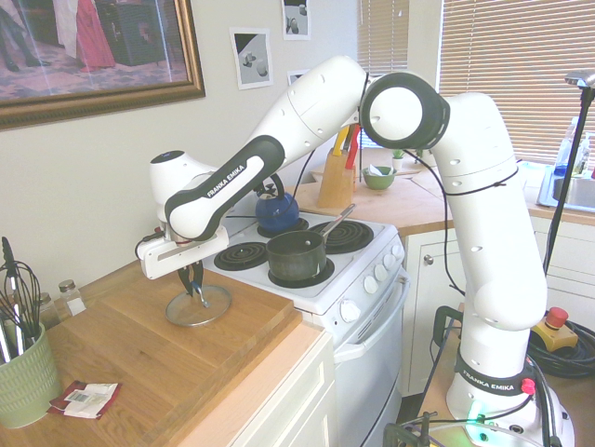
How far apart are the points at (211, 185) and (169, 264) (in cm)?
27.9
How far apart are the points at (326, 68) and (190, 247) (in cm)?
48.4
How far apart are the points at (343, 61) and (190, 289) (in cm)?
60.4
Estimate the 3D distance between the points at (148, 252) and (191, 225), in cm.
18.3
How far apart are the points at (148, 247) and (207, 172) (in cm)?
20.4
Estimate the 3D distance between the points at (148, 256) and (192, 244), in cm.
10.0
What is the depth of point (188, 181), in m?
0.742
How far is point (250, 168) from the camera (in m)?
0.611
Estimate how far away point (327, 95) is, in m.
0.573
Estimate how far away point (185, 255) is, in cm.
83.5
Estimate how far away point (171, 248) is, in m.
0.806
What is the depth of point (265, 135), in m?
0.603
